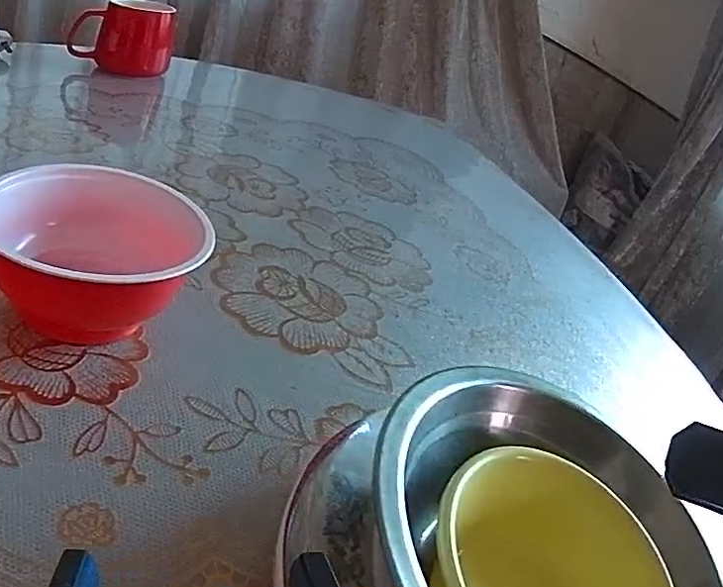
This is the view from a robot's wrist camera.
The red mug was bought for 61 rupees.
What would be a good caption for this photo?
Colourful dishes on a flower-patterned table.
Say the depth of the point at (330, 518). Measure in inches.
7.5
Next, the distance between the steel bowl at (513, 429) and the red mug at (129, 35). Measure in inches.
23.0
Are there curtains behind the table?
Yes, there are curtains hanging behind the table.
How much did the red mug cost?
The red mug cost 61 rupees.
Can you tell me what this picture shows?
A table with a flower-patterned covering holds a red mug, a red bowl with a pale rim, and a shiny metal bowl with something round and yellow inside, with curtains hanging behind.
